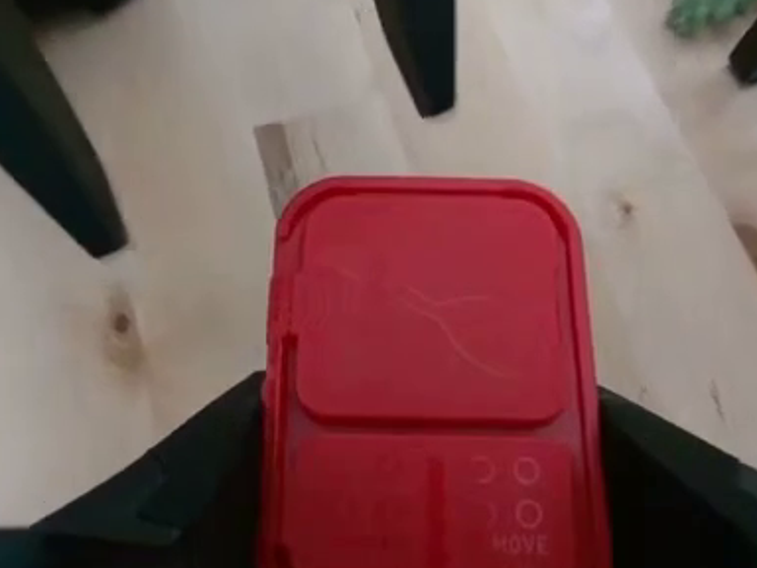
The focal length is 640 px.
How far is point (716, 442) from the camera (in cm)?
16.7
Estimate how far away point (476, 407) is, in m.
0.085
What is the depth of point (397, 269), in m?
0.092
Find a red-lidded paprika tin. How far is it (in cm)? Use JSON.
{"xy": [436, 539], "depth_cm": 8.0}
